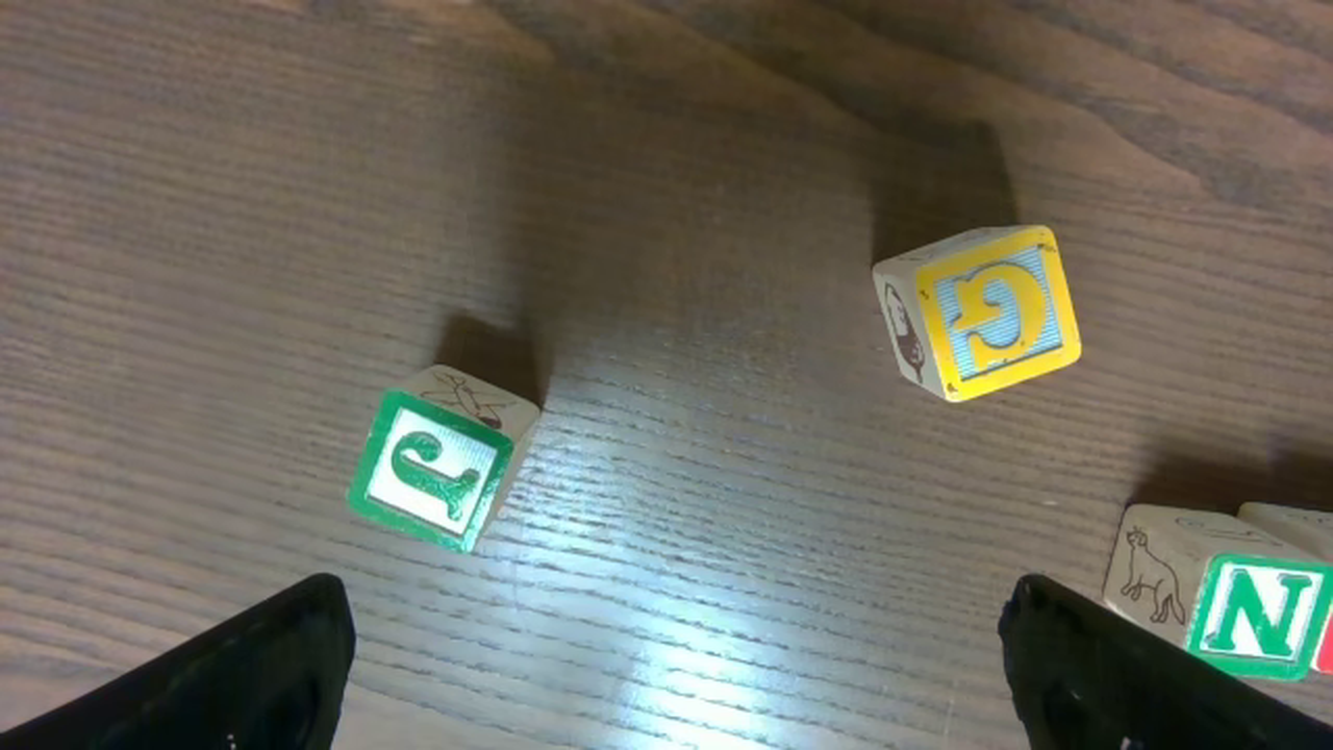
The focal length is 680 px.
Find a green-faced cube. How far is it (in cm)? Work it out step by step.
Location: (450, 430)
Edge pixels: (410, 533), (474, 377)
Apparent size = sqrt((474 - 410)^2 + (533 - 377)^2) = 169 px
Physical size: about 3.9 cm
Depth = focal length * physical size / apparent size = 680 * 3.9 / 169 = 15.7 cm
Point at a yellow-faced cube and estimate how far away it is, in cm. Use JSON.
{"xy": [973, 290], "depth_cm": 13.8}
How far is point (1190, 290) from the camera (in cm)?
16.8
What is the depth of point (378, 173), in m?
0.16
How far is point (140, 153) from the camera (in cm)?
16.4
